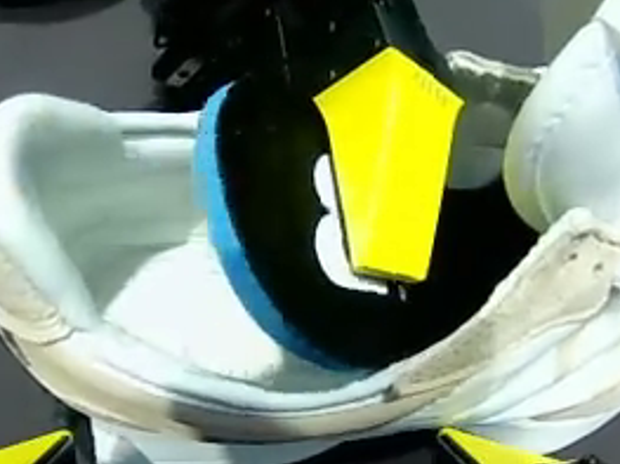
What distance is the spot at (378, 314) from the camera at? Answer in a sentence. The depth of the spot at (378, 314) is 9.4 centimeters.
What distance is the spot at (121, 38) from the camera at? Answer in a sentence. The depth of the spot at (121, 38) is 26.0 centimeters.
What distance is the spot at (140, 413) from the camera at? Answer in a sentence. The depth of the spot at (140, 413) is 9.2 centimeters.
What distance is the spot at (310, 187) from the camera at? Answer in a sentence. The depth of the spot at (310, 187) is 9.7 centimeters.
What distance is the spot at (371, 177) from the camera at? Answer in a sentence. The depth of the spot at (371, 177) is 8.8 centimeters.
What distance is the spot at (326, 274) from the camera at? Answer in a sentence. The depth of the spot at (326, 274) is 9.3 centimeters.
